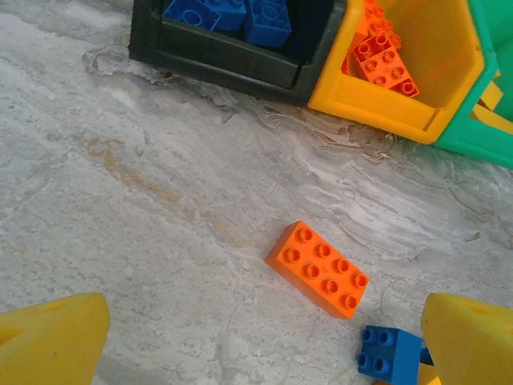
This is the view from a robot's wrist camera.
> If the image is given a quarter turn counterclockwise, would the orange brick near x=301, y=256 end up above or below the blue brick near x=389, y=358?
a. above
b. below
b. below
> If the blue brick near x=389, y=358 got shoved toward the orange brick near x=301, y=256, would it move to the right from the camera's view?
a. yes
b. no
b. no
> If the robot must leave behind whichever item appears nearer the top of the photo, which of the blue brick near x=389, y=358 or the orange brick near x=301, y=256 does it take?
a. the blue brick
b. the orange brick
a. the blue brick
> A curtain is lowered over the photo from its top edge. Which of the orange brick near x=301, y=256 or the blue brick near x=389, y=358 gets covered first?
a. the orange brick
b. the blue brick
a. the orange brick
